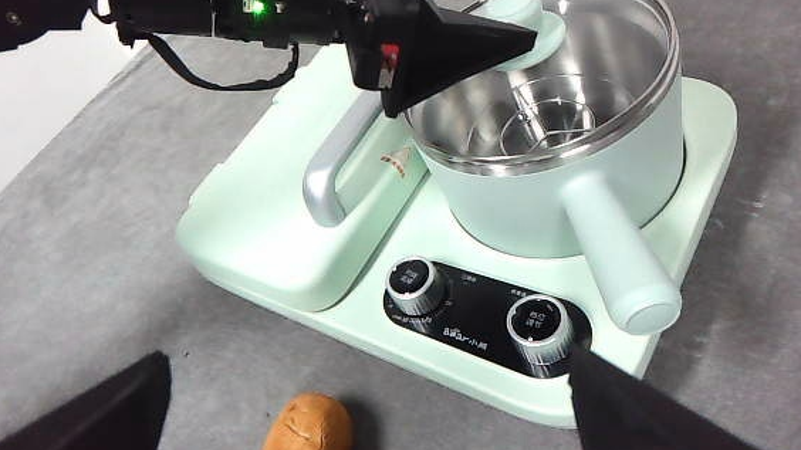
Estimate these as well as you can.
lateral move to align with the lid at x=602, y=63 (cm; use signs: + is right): 14
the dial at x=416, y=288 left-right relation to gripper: right
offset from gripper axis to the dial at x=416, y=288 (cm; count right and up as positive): (3, -11)
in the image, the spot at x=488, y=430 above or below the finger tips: below
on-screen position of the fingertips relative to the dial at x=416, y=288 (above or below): below
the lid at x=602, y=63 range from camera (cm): 39
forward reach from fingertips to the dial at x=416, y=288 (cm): 24
